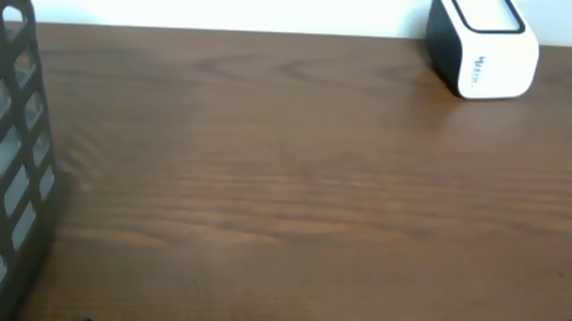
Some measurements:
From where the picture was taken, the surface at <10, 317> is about 9.7 inches away.
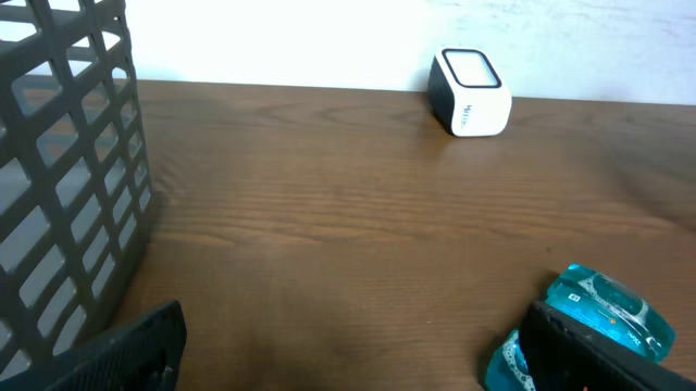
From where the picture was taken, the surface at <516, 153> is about 18.5 inches away.
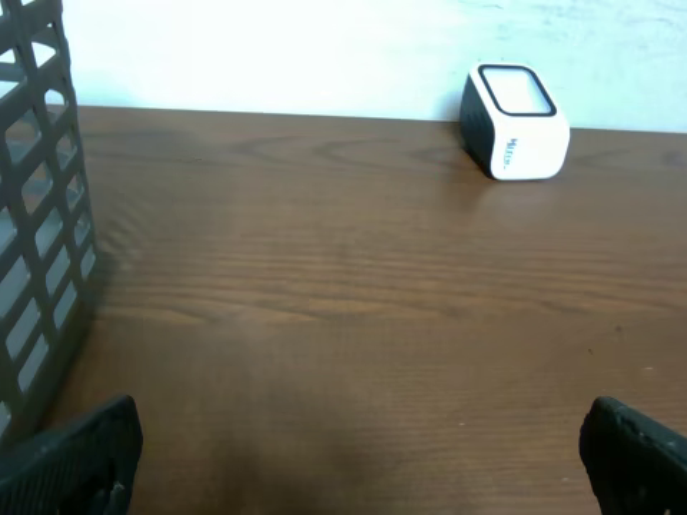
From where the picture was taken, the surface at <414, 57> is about 21.6 inches away.
